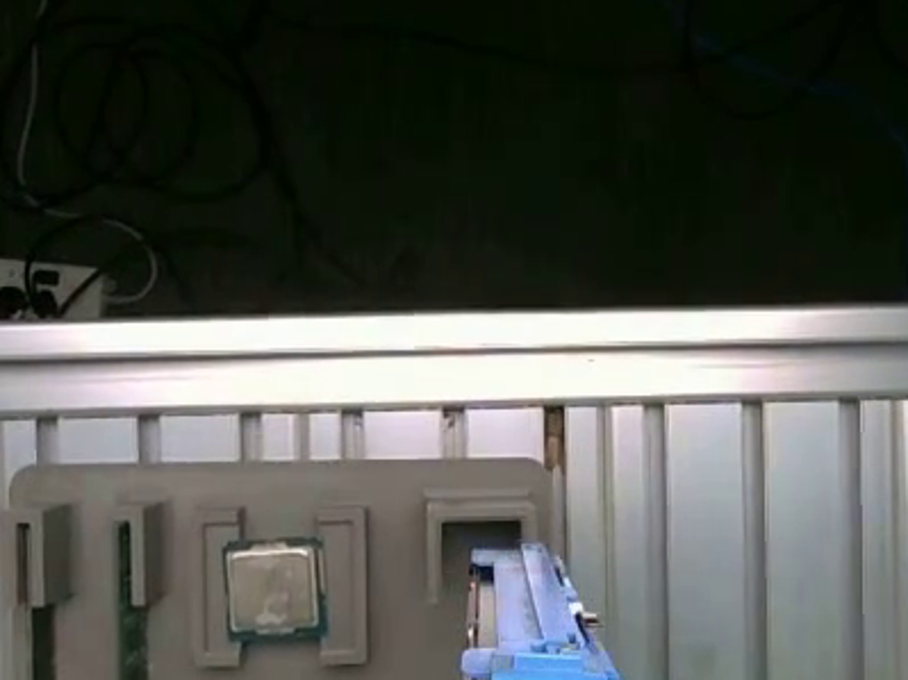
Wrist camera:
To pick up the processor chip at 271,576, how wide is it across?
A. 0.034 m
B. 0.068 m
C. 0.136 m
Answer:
A
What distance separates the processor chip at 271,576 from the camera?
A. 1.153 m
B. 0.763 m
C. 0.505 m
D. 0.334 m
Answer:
D
